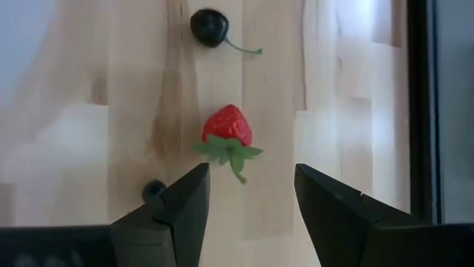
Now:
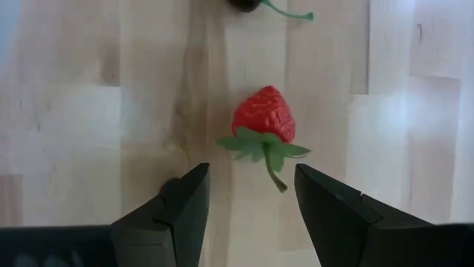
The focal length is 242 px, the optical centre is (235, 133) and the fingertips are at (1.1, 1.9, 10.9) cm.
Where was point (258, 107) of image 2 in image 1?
[223, 120]
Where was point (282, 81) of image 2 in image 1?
[240, 100]
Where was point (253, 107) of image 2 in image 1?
[219, 120]
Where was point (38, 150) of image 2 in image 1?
[32, 161]
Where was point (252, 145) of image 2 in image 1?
[218, 150]
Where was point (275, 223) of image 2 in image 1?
[241, 215]
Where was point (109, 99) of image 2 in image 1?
[97, 116]
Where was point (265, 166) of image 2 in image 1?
[230, 166]
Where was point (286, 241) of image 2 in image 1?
[250, 230]
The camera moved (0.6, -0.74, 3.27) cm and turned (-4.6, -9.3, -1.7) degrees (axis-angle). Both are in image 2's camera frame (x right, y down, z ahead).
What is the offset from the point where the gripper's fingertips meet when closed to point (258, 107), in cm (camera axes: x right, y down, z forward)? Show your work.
In image 1: (223, 120)
Lens distortion: small
With the camera's turn undone = (223, 120) rotated by (4.6, 9.3, 1.7) degrees = (263, 100)
Parallax in y = 100 - 107 = -7 px, too small to triangulate
Depth by eye ≈ 11.7 cm
Right of the camera = (x - centre x) × depth / focal length = (258 - 235) × 11.7 / 242 = 1.1 cm
Down from the camera = (y - centre y) × depth / focal length = (107 - 133) × 11.7 / 242 = -1.3 cm
Offset = (right, down, depth) - fingertips = (1.1, -1.3, 11.7) - (1.1, 1.9, 10.9) = (0.0, -3.2, 0.8) cm
Would the fingertips close on that exact spot? no
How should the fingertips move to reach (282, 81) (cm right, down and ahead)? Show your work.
In image 1: (240, 100)
Lens distortion: small
With the camera's turn undone = (240, 100) rotated by (4.6, 9.3, 1.7) degrees = (281, 80)
Parallax in x = 281 - 282 = -1 px, too small to triangulate
Depth by eye ≈ 14.0 cm
Right of the camera = (x - centre x) × depth / focal length = (282 - 235) × 14.0 / 242 = 2.7 cm
Down from the camera = (y - centre y) × depth / focal length = (81 - 133) × 14.0 / 242 = -3.0 cm
Offset = (right, down, depth) - fingertips = (2.7, -3.0, 14.0) - (1.1, 1.9, 10.9) = (1.6, -4.9, 3.1) cm
Would the fingertips close on that exact spot? no
